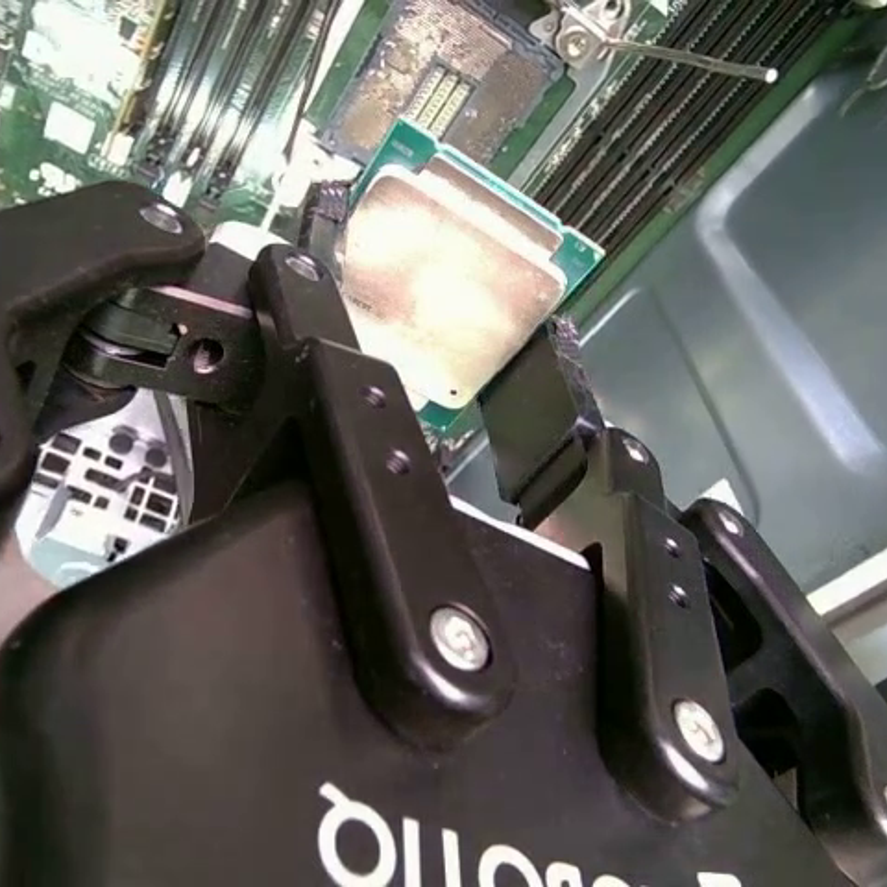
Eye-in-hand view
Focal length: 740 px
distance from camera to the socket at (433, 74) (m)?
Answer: roughly 0.213 meters
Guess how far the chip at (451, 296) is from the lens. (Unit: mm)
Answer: roughly 146 millimeters
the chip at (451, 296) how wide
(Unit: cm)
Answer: roughly 4.6 centimeters
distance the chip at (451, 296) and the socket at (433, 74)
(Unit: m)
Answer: roughly 0.103 meters
